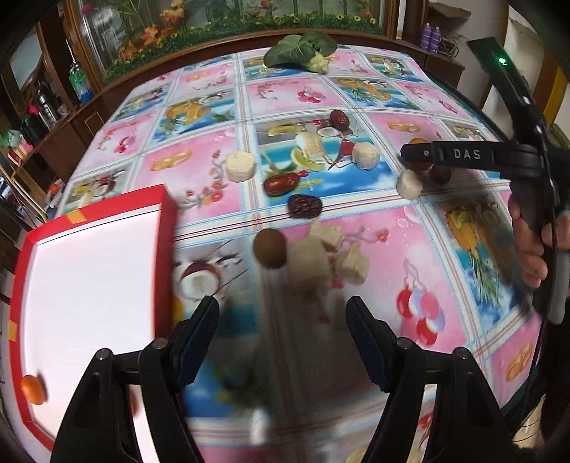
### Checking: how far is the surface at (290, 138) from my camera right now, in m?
roughly 0.218 meters

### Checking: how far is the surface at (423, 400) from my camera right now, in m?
roughly 0.096 meters

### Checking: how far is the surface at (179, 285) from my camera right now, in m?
roughly 0.147 meters

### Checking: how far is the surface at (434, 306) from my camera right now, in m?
roughly 0.127 meters

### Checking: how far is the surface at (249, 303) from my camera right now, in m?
roughly 0.139 meters

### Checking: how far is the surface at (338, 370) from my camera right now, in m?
roughly 0.115 meters

